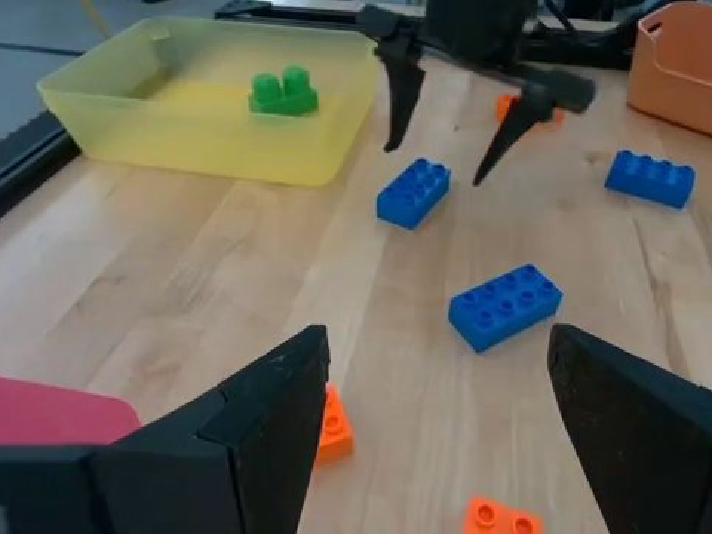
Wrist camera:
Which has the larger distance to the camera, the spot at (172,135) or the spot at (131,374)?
The spot at (172,135)
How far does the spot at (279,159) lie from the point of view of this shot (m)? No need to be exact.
Around 0.39 m
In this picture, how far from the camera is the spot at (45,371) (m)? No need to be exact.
Around 0.29 m
